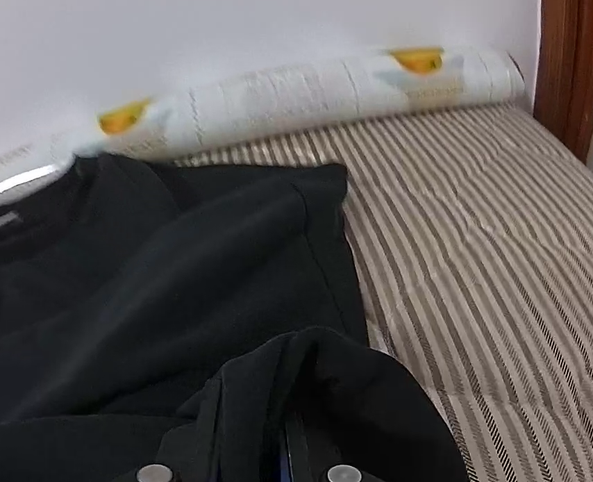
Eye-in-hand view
Which is nearer in depth, the spot at (70, 402) or the spot at (360, 481)? Reply in plain English.
That would be the spot at (360, 481).
Looking at this photo, what's the depth of the spot at (55, 164)? Reply in plain English.
Somewhere near 12.3 inches.
Where along the depth axis is the spot at (399, 282), counting from the camera? Reply in plain English.
Looks like 8.5 inches.
